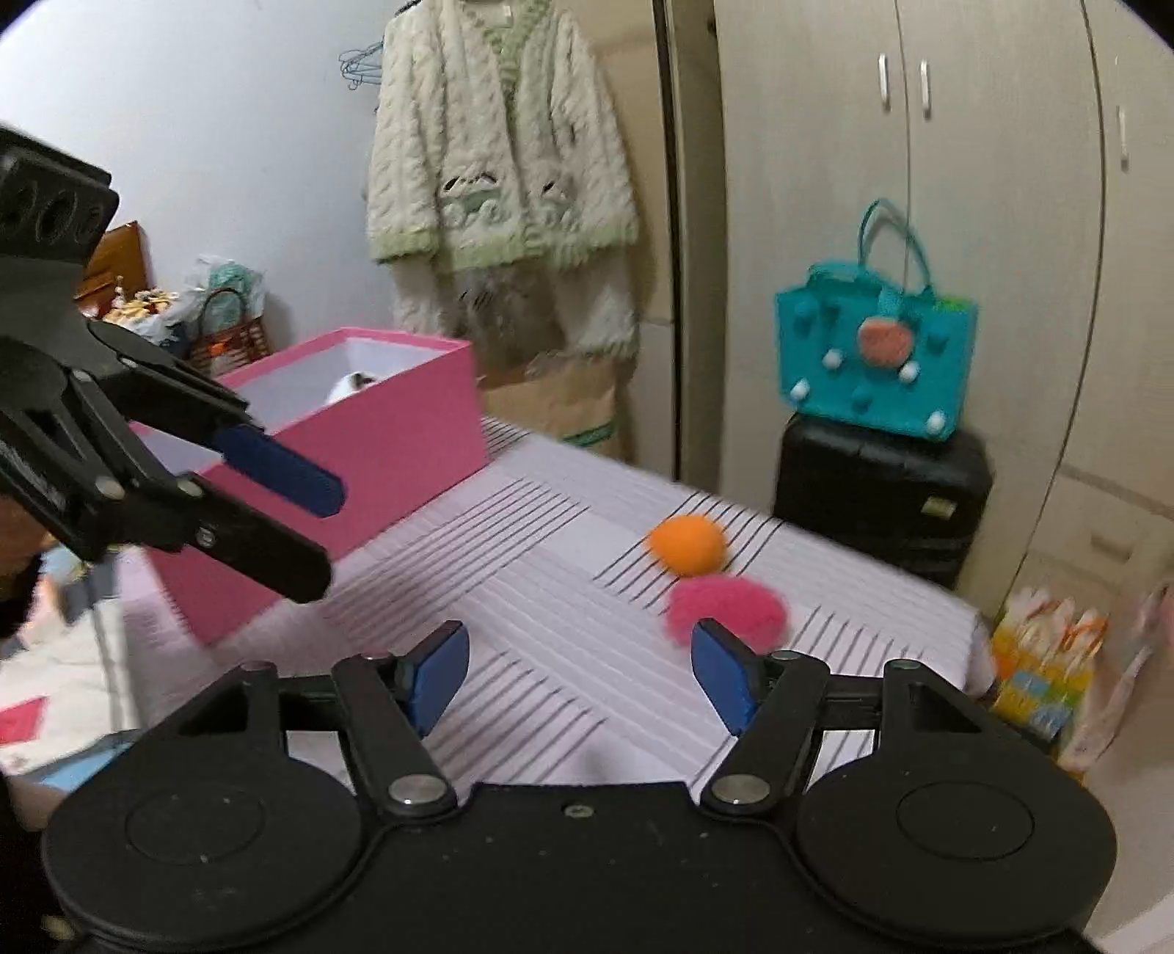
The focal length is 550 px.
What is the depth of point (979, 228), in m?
0.610
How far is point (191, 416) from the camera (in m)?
0.169
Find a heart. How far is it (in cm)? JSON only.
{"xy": [727, 604], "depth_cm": 26.5}
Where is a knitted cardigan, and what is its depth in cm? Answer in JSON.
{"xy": [500, 177], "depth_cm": 90.4}
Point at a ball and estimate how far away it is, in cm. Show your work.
Position in the image: (687, 545)
Edges: (648, 550), (726, 540)
Size in pixels = √((726 − 648)² + (550 − 540)²) = 79 px
True size ≈ 4.9 cm
Depth = focal length × true size / size in pixels = 550 × 4.9 / 79 = 34.1 cm
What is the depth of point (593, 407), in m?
1.278
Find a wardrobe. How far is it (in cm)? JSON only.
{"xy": [918, 184], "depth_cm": 64.4}
